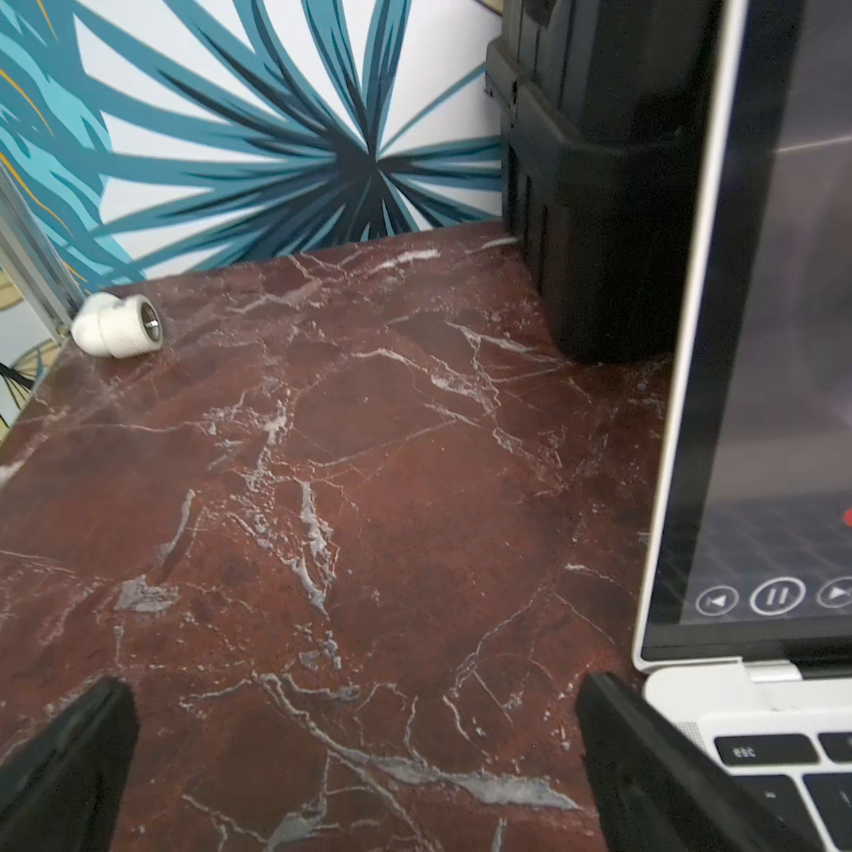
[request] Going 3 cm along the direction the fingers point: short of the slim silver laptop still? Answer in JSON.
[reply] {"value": true}
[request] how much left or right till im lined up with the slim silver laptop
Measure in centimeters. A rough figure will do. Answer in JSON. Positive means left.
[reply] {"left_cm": -15}
